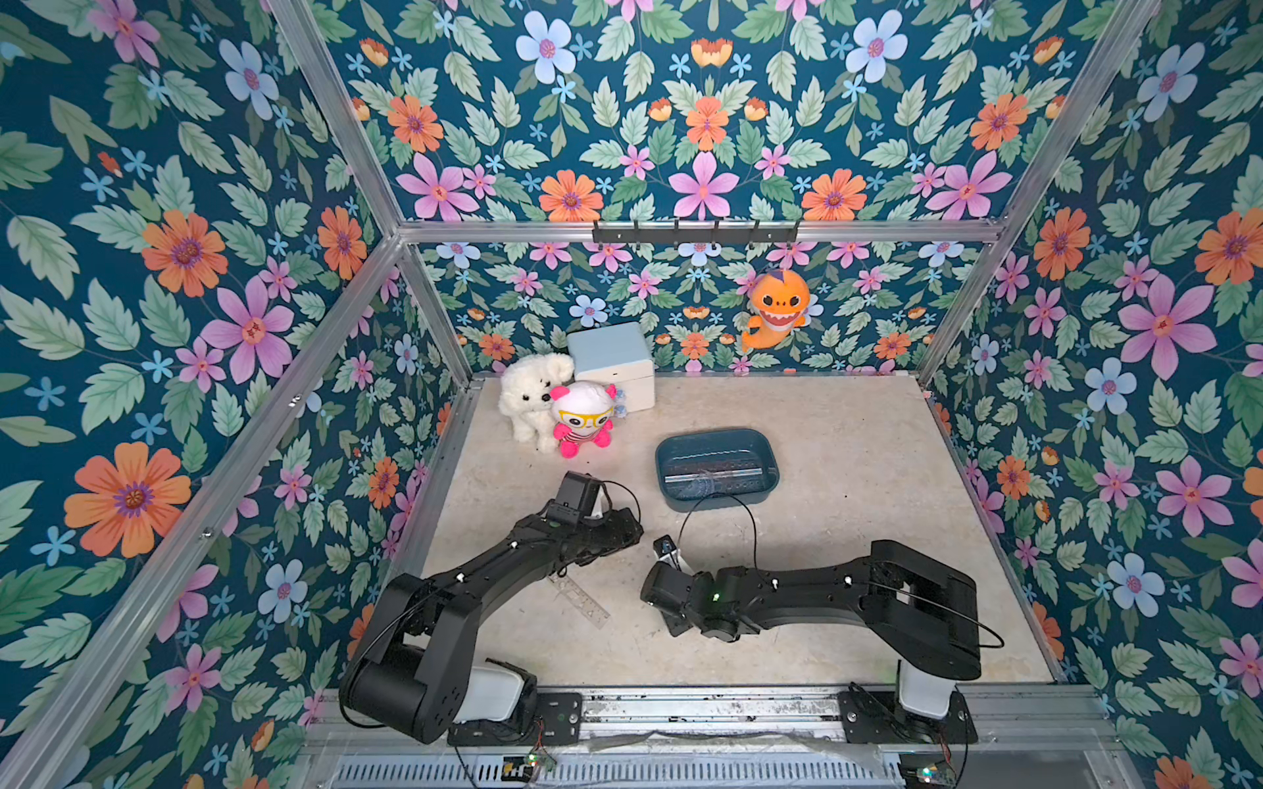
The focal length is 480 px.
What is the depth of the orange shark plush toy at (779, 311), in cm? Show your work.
True size ≈ 11.2 cm
Opposite edges: (753, 305), (805, 317)
Size in pixels = sqrt((805 - 753)^2 + (317 - 305)^2) = 53 px
Depth = focal length * true size / size in pixels = 480 * 11.2 / 53 = 101.4 cm
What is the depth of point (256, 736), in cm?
66.0
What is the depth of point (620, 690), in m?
0.785
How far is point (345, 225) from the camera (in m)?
0.838
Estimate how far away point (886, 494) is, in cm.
101.1
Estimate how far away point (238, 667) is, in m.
0.636
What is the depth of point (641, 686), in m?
0.793
